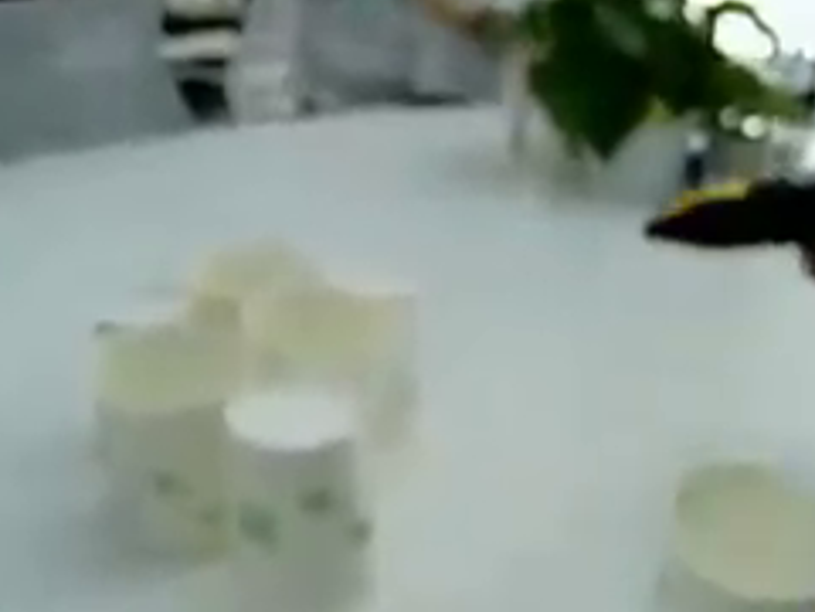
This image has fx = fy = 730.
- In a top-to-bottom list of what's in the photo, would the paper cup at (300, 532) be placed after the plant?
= yes
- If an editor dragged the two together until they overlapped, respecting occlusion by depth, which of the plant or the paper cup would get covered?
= the plant
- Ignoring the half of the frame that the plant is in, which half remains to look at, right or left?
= left
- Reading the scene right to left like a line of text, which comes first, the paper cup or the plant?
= the plant
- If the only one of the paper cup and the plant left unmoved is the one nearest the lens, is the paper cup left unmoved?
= yes
